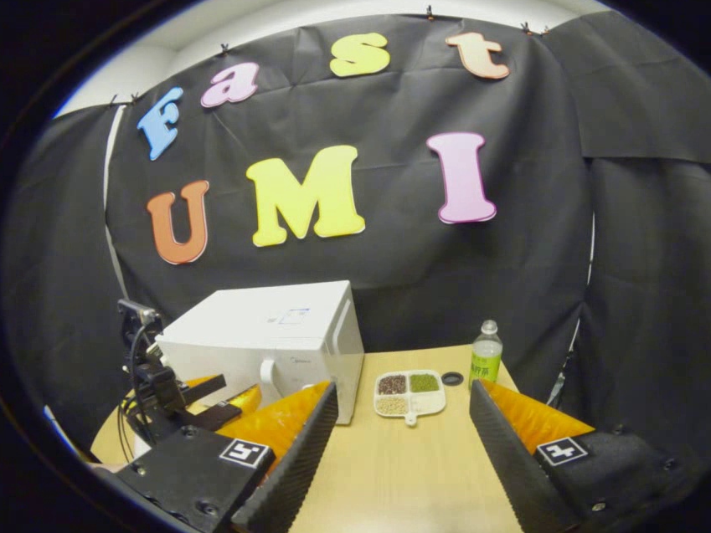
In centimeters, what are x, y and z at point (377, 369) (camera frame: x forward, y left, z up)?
(66.3, -5.1, -30.9)

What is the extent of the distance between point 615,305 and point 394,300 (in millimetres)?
738

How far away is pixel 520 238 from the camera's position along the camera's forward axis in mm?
707

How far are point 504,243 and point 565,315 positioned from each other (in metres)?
0.400

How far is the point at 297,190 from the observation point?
2.604ft

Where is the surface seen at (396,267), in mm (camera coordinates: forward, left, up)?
(791, -121, -3)

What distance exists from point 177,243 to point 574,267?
4.675 ft

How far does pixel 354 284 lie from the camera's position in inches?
32.49

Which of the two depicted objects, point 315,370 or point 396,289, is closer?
point 315,370

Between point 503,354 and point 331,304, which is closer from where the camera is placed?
point 331,304

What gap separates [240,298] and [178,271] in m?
0.420

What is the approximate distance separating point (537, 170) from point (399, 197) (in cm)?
46.1

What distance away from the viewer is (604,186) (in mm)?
529

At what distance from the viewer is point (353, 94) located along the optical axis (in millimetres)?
696

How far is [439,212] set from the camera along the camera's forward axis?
0.740 metres

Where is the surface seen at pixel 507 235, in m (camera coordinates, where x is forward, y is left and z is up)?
(0.714, -0.456, 0.114)

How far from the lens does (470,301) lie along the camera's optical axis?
776mm

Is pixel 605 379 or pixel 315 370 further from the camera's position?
pixel 605 379

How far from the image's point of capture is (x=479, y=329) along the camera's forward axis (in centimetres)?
78.9

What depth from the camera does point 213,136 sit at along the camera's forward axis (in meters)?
0.724

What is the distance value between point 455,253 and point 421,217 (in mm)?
161
